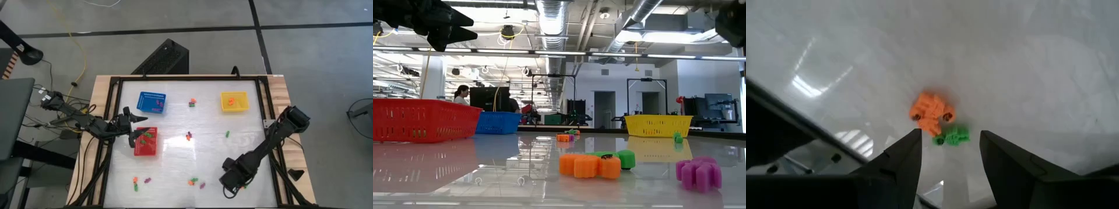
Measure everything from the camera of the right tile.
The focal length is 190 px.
> I'd like the distance from the camera to the spot at (1016, 30). Answer in a sentence.
The spot at (1016, 30) appears at a camera distance of 12.0 cm.
> I'd like the distance from the camera to the green trinket seen at (952, 138). Answer in a sentence.
Relative to the camera, the green trinket seen at (952, 138) sits at a depth of 16.6 cm.
> depth check: the spot at (786, 143) beyond the orange trinket seen at (930, 112)?
Yes
> Please report the distance between the lens and the spot at (900, 122). Answer in a sentence.
Relative to the camera, the spot at (900, 122) sits at a depth of 16.6 cm.
